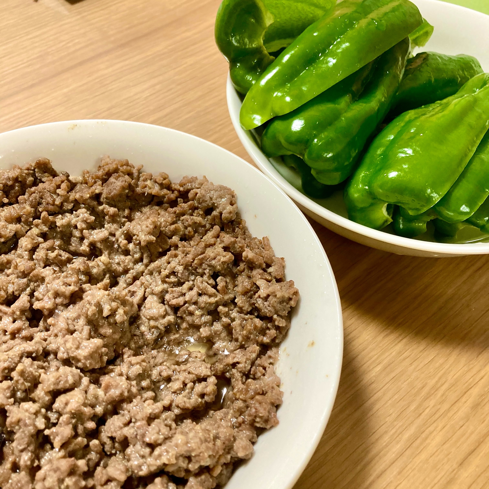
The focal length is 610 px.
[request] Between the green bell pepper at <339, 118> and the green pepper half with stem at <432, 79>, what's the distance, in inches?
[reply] 2.3 inches.
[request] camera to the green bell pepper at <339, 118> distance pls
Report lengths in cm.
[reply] 27.1 centimetres.
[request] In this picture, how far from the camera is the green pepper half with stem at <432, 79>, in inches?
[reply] 11.6 inches.
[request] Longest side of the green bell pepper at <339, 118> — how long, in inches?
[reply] 3.1 inches.
